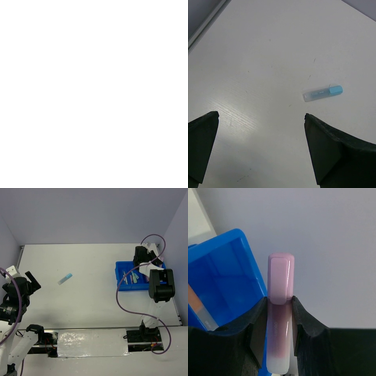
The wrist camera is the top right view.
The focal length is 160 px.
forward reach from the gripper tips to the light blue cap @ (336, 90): 212 millimeters
